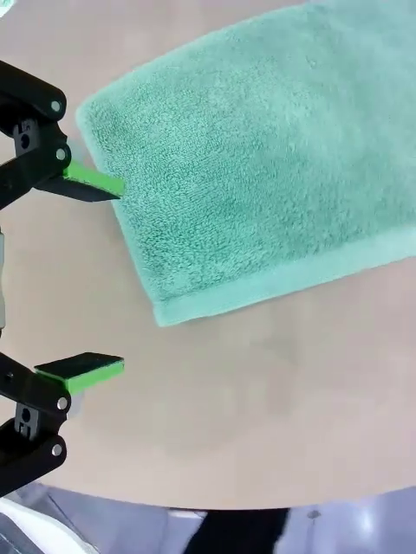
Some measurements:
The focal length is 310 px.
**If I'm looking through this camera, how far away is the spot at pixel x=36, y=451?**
7.7 cm.

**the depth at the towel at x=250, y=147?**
18.1 cm.

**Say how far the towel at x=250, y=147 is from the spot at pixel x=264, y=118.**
2.1 cm.

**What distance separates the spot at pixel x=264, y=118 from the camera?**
17.4 cm.

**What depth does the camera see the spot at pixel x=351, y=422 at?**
20.2 cm.

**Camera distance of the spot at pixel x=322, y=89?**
15.9 cm.

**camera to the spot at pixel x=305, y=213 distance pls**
18.0 cm.

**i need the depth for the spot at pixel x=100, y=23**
18.5 cm.

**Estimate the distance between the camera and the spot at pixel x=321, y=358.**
19.8 cm.

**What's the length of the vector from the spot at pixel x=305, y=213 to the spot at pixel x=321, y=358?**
9.8 cm.

